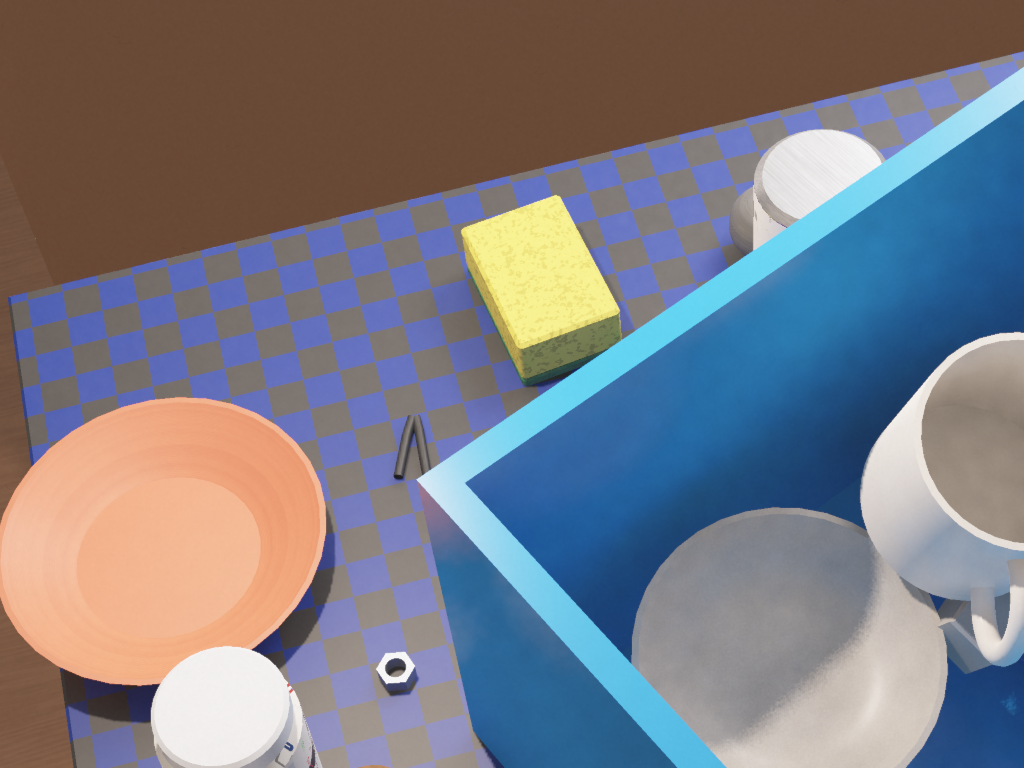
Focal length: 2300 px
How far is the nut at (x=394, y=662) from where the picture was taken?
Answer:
1.11 metres
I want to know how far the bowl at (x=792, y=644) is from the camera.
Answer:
1.01 metres
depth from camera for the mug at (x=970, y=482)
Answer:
1.00 metres
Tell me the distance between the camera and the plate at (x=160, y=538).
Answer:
1.16 metres
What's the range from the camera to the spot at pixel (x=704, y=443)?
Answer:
1.01 metres
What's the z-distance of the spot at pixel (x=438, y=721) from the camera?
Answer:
1.09 metres
